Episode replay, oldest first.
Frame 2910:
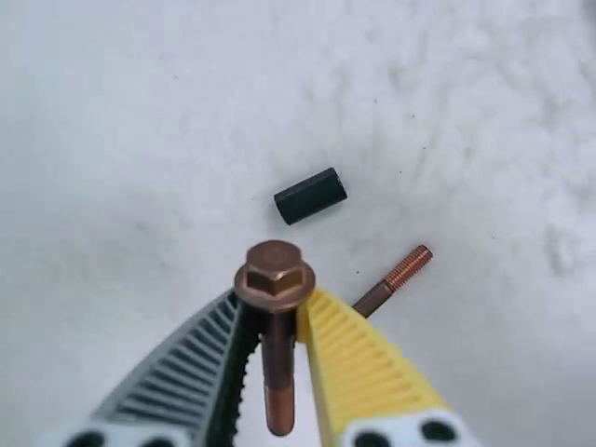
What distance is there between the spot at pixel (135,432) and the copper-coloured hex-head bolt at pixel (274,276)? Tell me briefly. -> About 44 millimeters.
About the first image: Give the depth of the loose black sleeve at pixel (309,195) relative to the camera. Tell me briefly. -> Close to 210 millimeters.
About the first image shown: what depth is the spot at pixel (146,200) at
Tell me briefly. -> Looks like 229 millimeters.
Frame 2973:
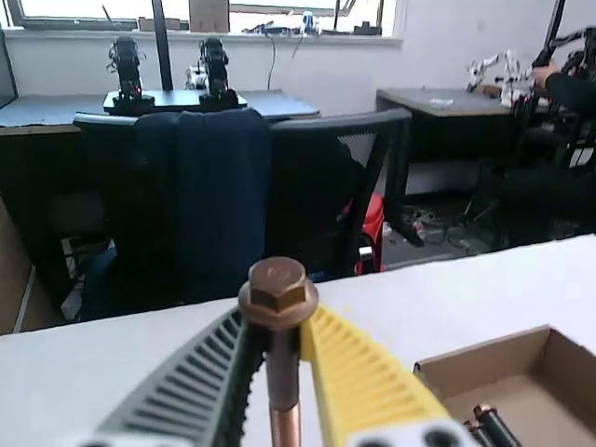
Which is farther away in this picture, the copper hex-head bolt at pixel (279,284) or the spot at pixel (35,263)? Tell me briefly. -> The spot at pixel (35,263) is the more distant one.
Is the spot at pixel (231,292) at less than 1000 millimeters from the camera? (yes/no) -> Yes.
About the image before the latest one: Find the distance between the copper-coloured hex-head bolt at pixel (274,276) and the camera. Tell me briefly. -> Somewhere near 103 millimeters.
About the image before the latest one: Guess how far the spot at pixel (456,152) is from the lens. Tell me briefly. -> That's 217 millimeters.
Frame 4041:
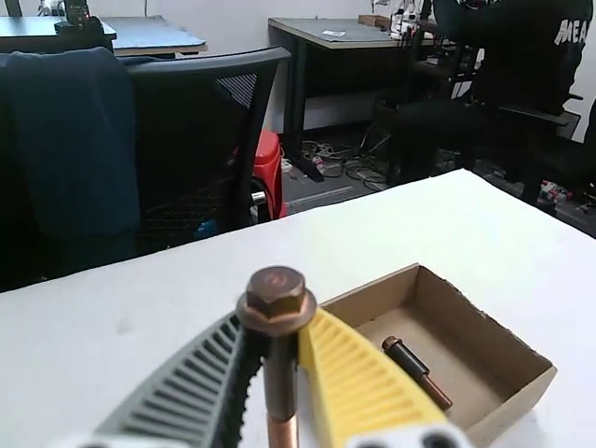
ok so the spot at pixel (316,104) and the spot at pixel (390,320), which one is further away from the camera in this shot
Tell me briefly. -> The spot at pixel (316,104) is the farther one.
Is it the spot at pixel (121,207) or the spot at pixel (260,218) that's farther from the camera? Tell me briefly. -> That would be the spot at pixel (260,218).
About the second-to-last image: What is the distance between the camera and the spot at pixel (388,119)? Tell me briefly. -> It's 622 millimeters away.
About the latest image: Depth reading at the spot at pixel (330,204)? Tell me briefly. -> 1740 millimeters or so.
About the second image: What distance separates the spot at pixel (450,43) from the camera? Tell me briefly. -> I'd estimate 2202 millimeters.
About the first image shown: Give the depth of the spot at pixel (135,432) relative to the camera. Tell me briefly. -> The depth is 73 millimeters.
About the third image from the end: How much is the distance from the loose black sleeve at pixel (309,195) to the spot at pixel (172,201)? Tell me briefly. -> Straight line: 76 millimeters.
